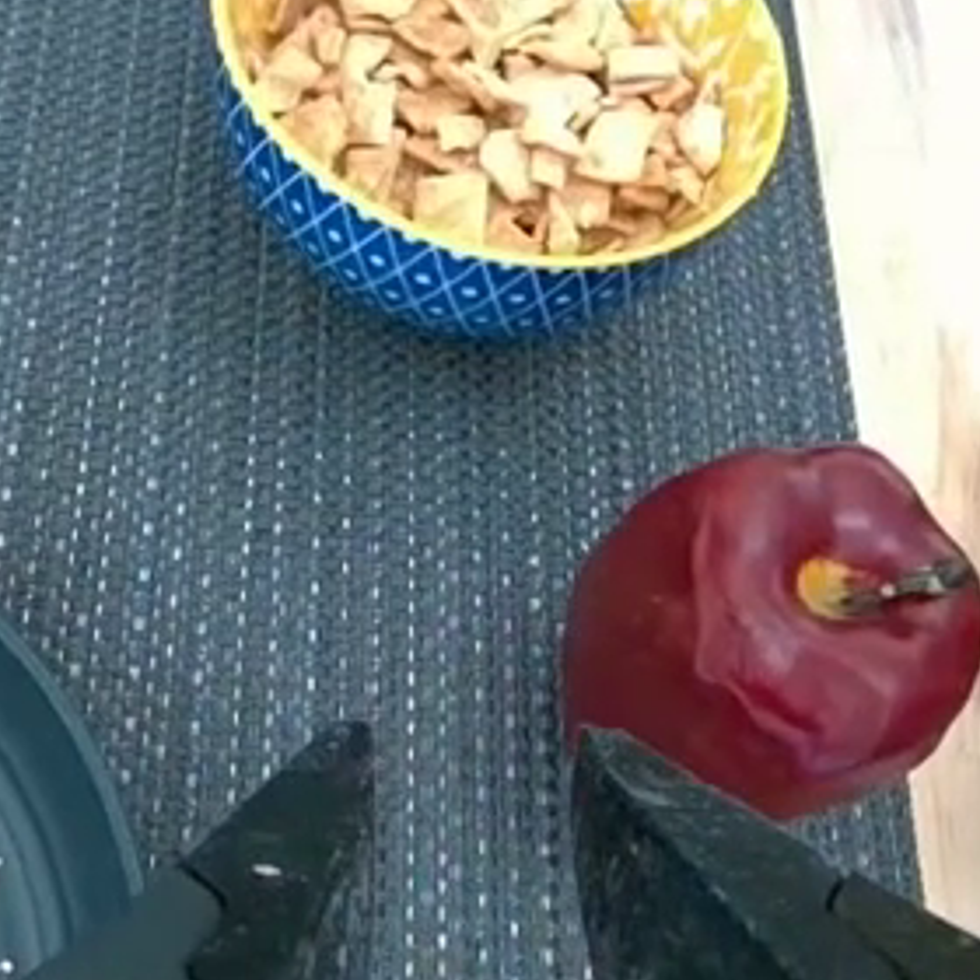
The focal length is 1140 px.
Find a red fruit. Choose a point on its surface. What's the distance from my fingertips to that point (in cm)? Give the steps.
Where the fingertips would meet: pixel (485, 777), depth ≈ 10.9 cm
Red fruit: pixel (771, 645), depth ≈ 17.4 cm
Ahead = object depth − fingertip depth = 17.4 − 10.9 = 6.5 cm
Right of the fingertips ≈ 5.0 cm
Down from the fingertips ≈ -0.9 cm
Total distance = √(ahead² + right² + down²) = √(6.5² + 5.0² + (-0.9)²) = 8.2 cm
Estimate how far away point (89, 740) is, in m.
0.203
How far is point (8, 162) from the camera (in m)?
0.266
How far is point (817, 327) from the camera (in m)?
0.290
